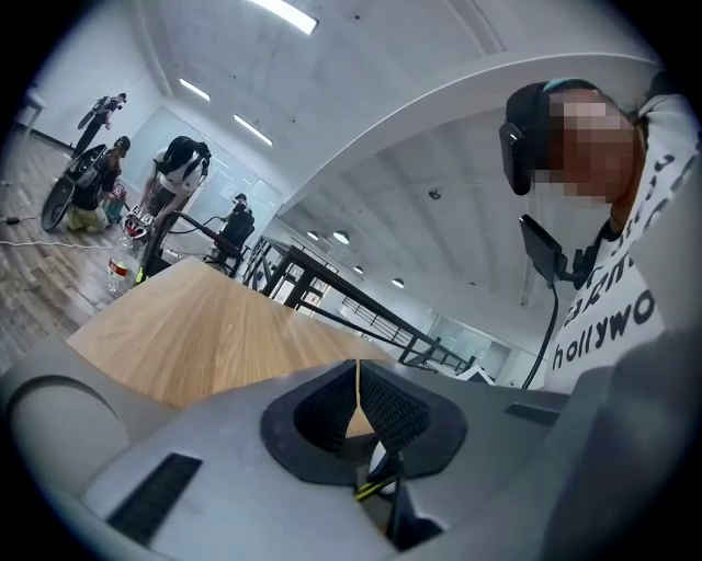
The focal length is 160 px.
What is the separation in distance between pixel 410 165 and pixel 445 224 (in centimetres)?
166.7

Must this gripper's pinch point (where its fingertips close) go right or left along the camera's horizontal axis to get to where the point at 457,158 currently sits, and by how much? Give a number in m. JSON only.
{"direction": "right", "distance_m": 1.620}

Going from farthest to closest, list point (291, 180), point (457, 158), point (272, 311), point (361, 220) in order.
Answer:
point (361, 220)
point (291, 180)
point (457, 158)
point (272, 311)

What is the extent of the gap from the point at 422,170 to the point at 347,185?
2471mm

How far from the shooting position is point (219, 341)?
0.261m

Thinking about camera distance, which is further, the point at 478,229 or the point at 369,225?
the point at 369,225

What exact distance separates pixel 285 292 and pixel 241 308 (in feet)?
26.319

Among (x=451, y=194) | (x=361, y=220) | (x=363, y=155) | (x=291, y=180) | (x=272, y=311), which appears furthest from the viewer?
(x=361, y=220)

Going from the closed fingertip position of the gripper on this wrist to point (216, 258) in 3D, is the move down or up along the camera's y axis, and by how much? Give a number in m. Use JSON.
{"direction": "up", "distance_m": 0.462}

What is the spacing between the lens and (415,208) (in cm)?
383.8

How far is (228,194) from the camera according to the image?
3.642 m

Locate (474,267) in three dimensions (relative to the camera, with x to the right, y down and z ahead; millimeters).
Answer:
(3599, -325, 4356)

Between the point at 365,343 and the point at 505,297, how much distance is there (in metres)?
5.863

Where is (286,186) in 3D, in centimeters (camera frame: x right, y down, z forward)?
(-216.8, -293.7, 466.2)

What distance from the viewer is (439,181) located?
8.779 ft

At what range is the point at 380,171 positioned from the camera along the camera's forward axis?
3320mm

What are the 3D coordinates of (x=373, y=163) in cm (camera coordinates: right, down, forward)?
(40.8, -253.3, 319.9)

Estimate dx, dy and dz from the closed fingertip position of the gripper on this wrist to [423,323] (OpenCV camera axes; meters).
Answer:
(2.492, 1.588, 5.523)

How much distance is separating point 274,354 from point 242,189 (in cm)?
537.0

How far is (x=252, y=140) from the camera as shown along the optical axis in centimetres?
342.1

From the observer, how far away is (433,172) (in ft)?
8.422

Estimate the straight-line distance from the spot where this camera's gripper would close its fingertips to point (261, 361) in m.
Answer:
0.298

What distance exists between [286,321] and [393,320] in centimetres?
107.7

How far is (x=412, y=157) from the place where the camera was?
252.6 cm

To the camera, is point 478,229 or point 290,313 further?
point 478,229

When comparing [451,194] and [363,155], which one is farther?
[451,194]

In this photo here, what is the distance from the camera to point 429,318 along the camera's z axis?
18.801 feet
